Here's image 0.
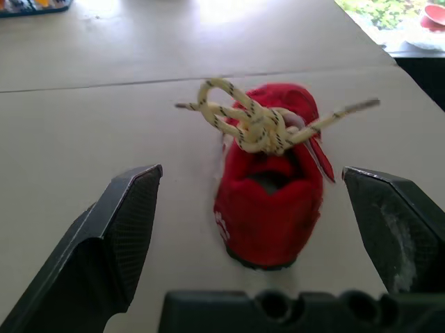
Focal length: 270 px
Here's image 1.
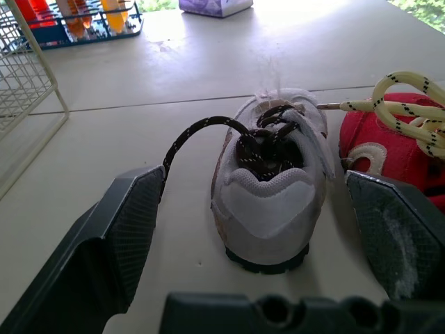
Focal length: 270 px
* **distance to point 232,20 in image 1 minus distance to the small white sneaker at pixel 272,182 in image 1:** 14.3 in.
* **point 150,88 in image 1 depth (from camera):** 12.3 in.
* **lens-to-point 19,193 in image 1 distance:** 8.2 in.
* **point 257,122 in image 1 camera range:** 5.5 in.
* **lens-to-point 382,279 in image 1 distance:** 3.0 in.
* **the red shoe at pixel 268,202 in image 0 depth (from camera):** 4.4 in.
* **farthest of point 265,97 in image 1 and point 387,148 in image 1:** Point 265,97 in image 1.
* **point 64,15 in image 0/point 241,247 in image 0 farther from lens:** Point 64,15 in image 0.
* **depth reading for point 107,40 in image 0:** 15.1 in.
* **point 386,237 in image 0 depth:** 2.9 in.
